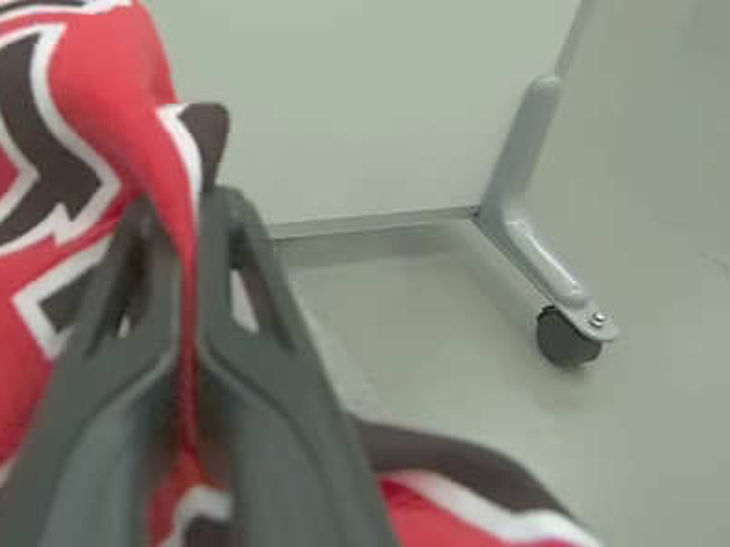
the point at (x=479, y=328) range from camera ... 43.2 in.
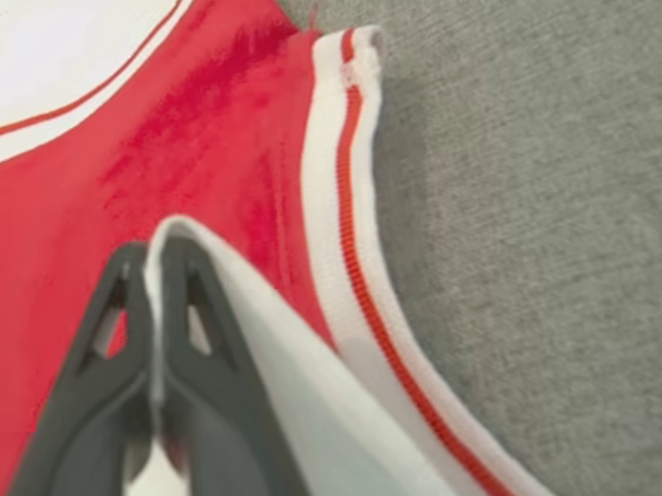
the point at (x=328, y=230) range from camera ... 5.6 in.
